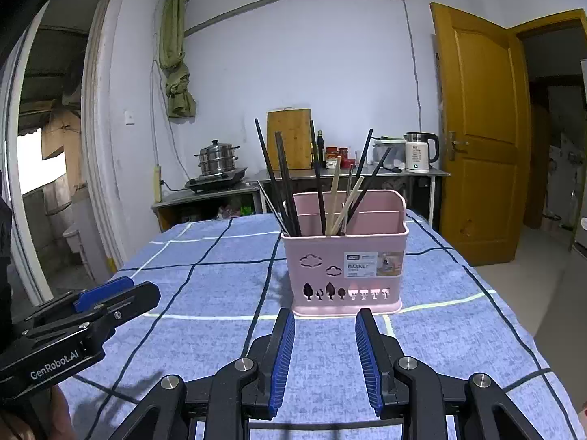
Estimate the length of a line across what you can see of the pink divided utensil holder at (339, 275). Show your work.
Actual size ≈ 13.6 cm
Opposite edges: (286, 255), (405, 250)
Size in the image = √((405 − 286)² + (255 − 250)²) = 119 px
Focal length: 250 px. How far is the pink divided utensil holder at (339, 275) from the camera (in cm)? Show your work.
Depth = focal length × actual size ÷ size in the image = 250 × 13.6 ÷ 119 = 28.6 cm
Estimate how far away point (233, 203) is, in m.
1.405
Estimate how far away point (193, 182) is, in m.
1.303
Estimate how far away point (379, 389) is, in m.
0.070
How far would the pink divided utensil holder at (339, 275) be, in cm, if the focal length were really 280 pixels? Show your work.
Depth = focal length × actual size ÷ size in the image = 280 × 13.6 ÷ 119 = 32.0 cm
